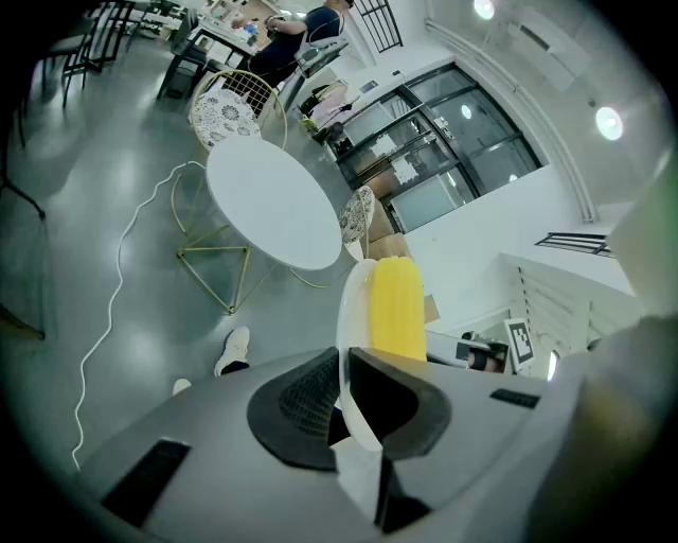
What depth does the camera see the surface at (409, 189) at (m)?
3.263 m.
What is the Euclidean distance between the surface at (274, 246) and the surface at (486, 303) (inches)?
157.8 in.
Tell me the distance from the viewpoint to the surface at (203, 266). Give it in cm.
69.2 cm.
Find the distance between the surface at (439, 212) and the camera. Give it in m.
3.078 m.
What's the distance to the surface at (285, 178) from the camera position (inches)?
18.6 in.
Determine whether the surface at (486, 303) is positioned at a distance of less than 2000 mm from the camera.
No.
